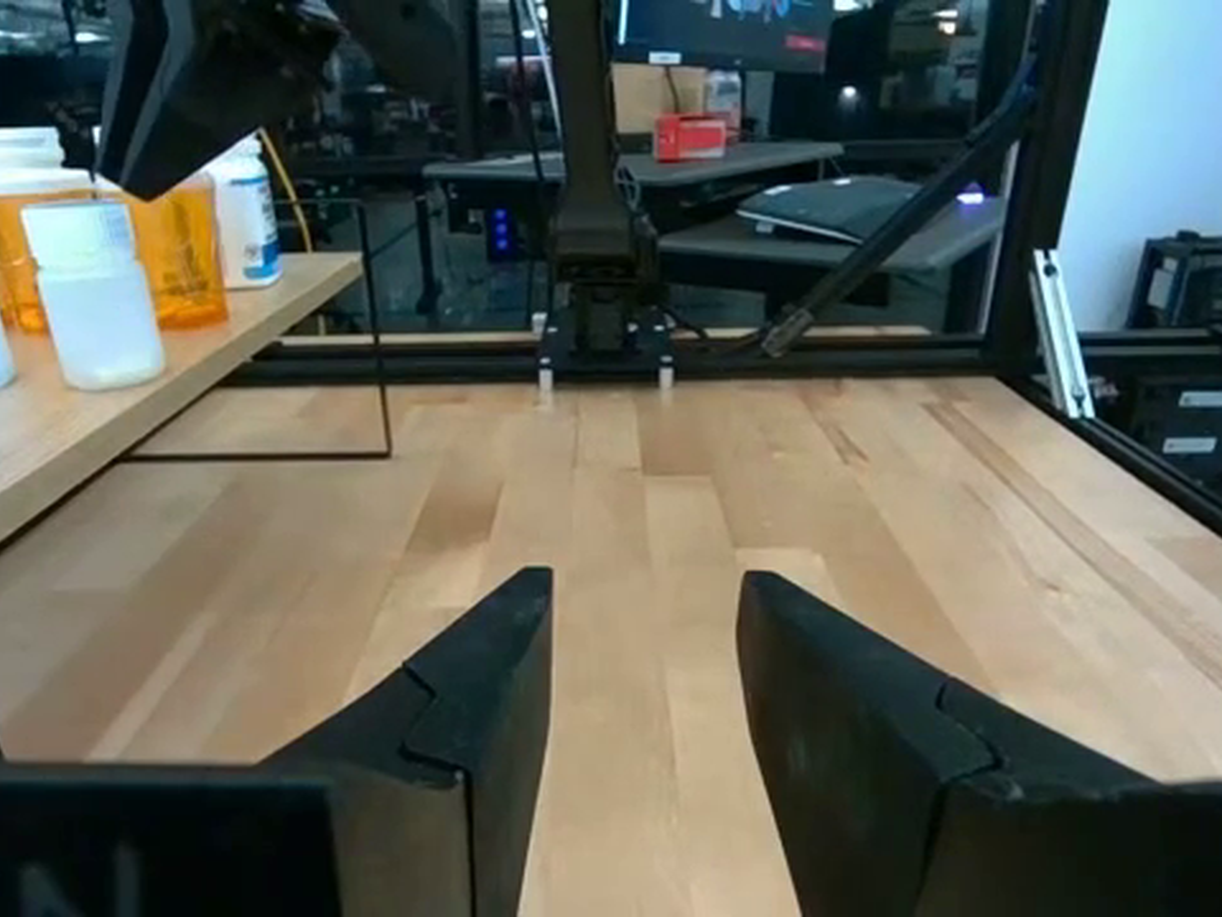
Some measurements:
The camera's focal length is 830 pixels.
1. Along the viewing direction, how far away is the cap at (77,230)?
Depth: 27.2 cm.
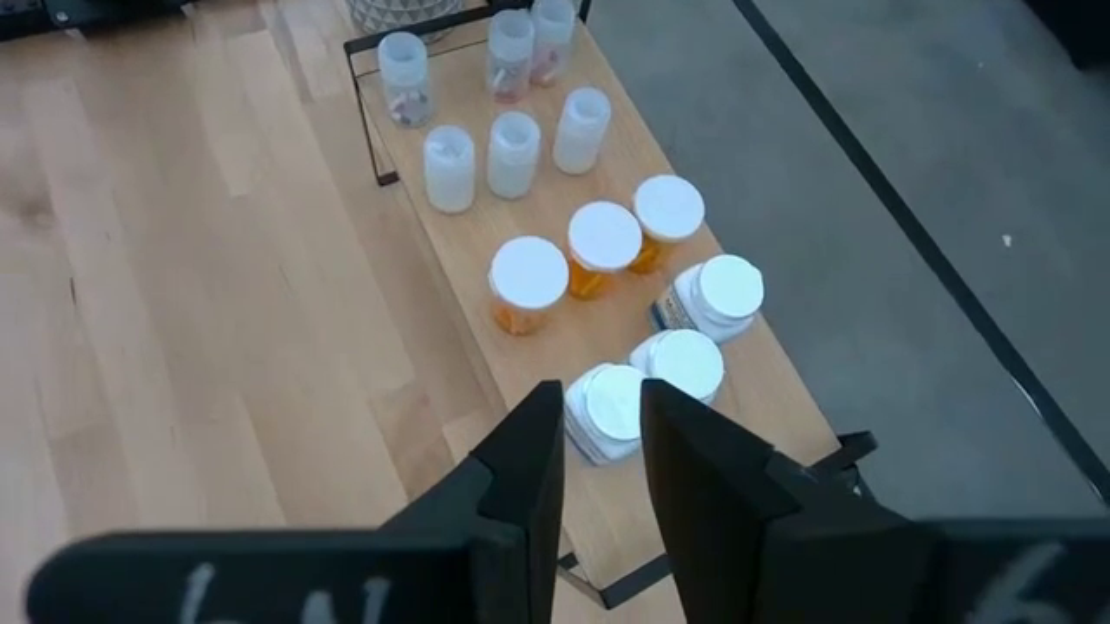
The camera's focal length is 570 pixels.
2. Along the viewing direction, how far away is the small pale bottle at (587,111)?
Depth: 38.4 cm.
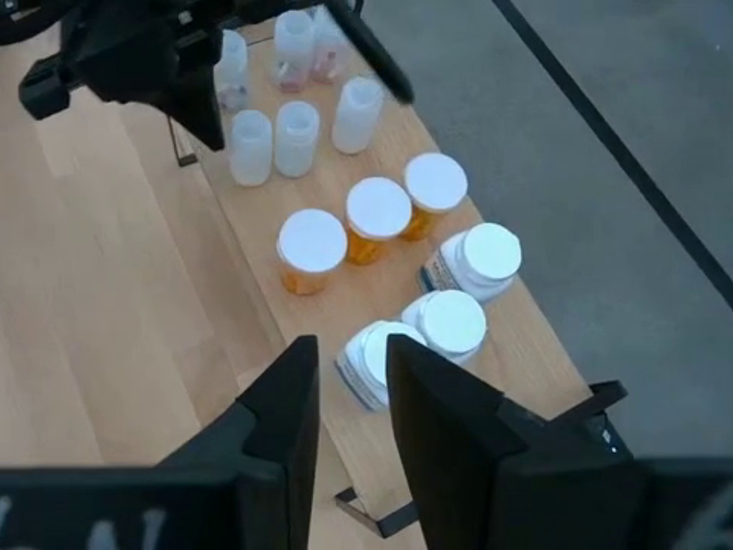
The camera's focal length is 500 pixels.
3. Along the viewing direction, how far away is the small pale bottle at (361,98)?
Depth: 37.6 cm.
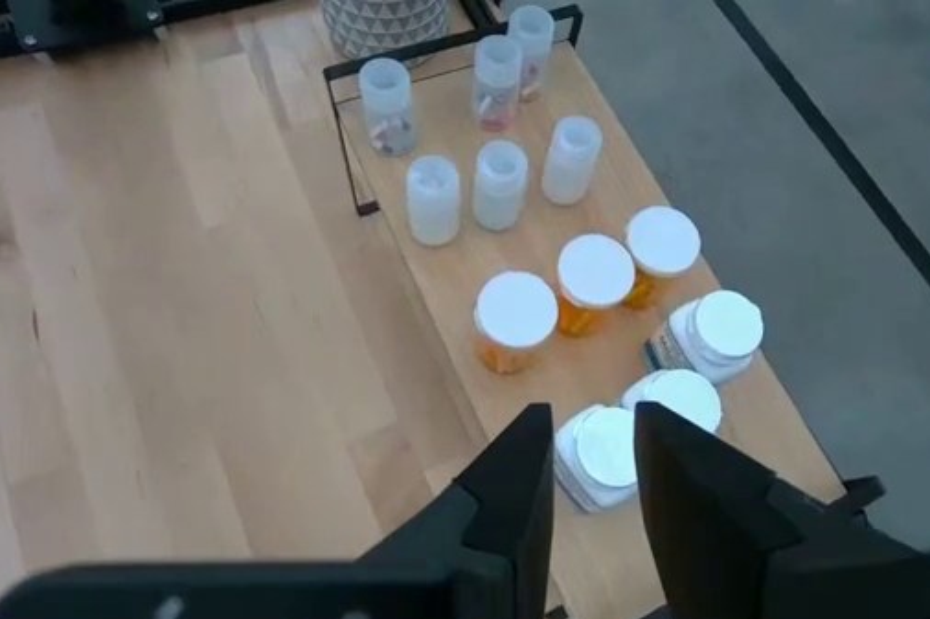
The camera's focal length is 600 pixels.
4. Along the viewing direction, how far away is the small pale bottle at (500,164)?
Depth: 38.0 cm.
